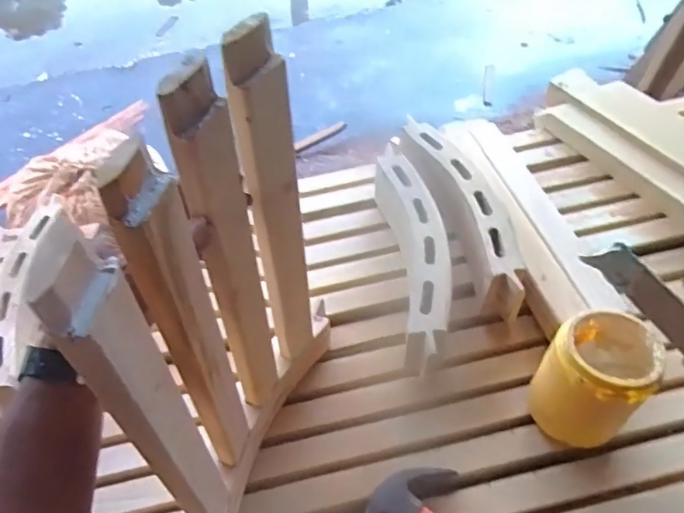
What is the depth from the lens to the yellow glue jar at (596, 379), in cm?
57.2
